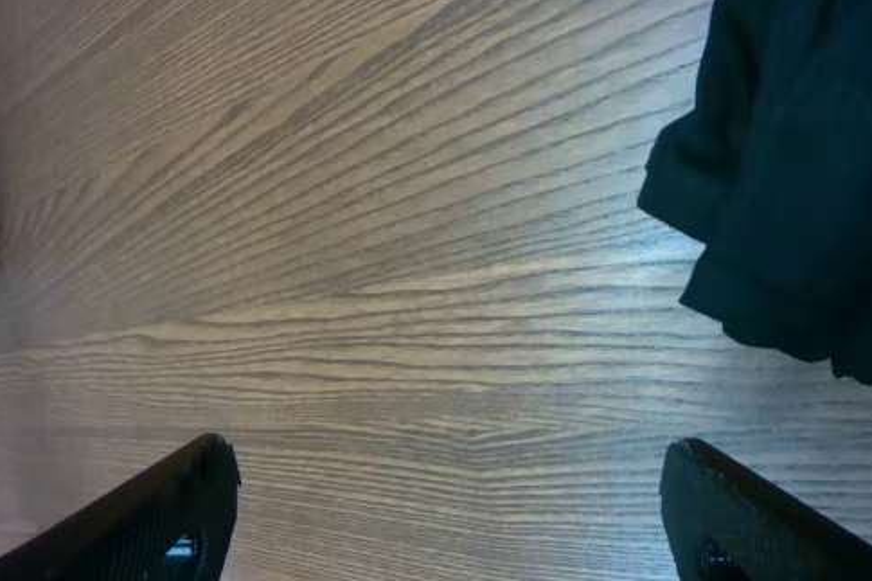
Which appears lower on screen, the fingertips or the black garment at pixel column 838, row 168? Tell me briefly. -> The fingertips are lower in the frame.
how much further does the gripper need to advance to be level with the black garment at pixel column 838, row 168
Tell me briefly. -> Still 8.7 cm.
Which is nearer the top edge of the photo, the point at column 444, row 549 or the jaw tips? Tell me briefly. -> The jaw tips are closer to the top edge than the point at column 444, row 549.
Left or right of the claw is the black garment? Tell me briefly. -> That's right.
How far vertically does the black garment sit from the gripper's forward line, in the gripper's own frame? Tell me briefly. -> 2.6 cm up in the tool frame.
